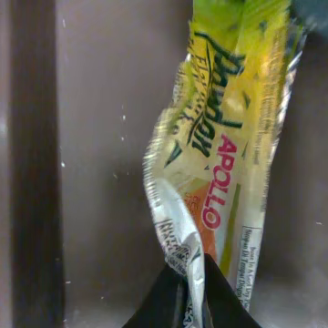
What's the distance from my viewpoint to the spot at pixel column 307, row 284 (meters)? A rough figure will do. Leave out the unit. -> 0.10
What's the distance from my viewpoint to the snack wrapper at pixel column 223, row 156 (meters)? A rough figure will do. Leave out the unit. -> 0.10
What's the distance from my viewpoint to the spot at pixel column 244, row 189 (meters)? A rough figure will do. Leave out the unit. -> 0.09
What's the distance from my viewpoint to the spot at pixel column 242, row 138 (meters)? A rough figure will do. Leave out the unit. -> 0.09
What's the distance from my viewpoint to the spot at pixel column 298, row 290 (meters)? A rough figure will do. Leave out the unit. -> 0.10
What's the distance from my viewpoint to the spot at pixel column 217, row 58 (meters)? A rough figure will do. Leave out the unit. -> 0.10
